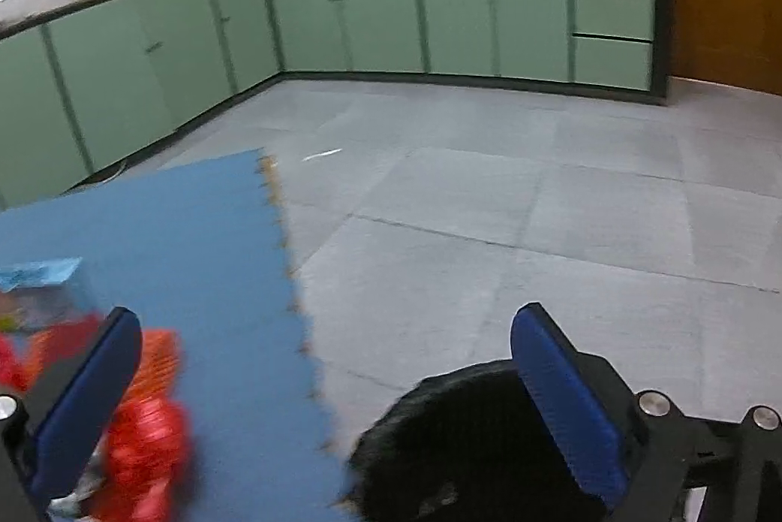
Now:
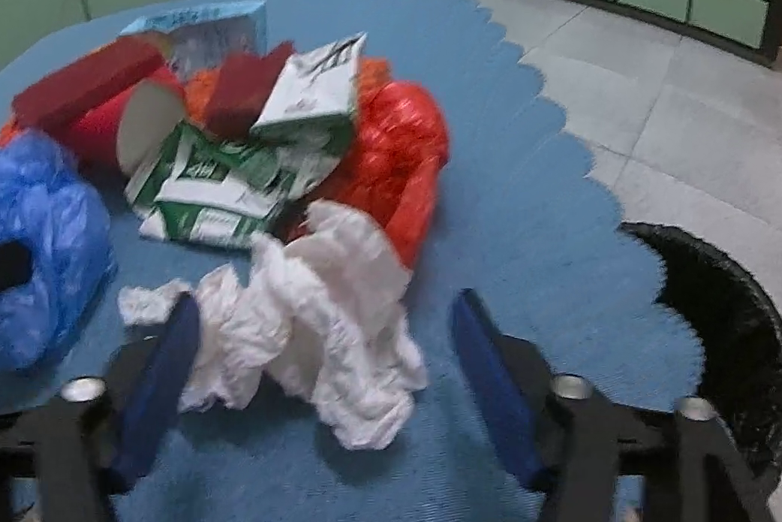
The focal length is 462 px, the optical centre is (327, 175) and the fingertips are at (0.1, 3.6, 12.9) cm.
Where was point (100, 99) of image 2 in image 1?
out of view
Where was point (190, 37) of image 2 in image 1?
[29, 294]
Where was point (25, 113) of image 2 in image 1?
out of view
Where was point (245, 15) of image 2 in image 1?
[62, 282]
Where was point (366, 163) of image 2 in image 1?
[120, 478]
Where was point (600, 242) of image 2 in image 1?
[314, 516]
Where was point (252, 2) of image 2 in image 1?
[70, 262]
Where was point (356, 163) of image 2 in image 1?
[114, 478]
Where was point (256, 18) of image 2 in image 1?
[71, 282]
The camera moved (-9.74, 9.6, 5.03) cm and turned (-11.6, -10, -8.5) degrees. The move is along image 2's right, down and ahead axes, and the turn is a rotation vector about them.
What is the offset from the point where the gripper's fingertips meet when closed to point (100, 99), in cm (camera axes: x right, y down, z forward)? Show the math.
Same point in image 1: out of view, so can't triangulate
Depth ≈ 20.3 cm
Right of the camera ≈ -11.0 cm
Down from the camera ≈ -3.7 cm
Offset = (right, down, depth) - fingertips = (-11.0, -3.7, 20.3) - (0.1, 3.6, 12.9) = (-11.1, -7.3, 7.4) cm
Would the fingertips close on that exact spot? no
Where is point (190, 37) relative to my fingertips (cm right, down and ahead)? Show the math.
Same point in image 1: (29, 294)
Lens distortion: too large to triangulate
Depth ≈ 31.1 cm
Right of the camera ≈ -9.8 cm
Down from the camera ≈ -10.0 cm
Offset = (right, down, depth) - fingertips = (-9.8, -10.0, 31.1) - (0.1, 3.6, 12.9) = (-9.9, -13.6, 18.2) cm
Would the fingertips close on that exact spot? no
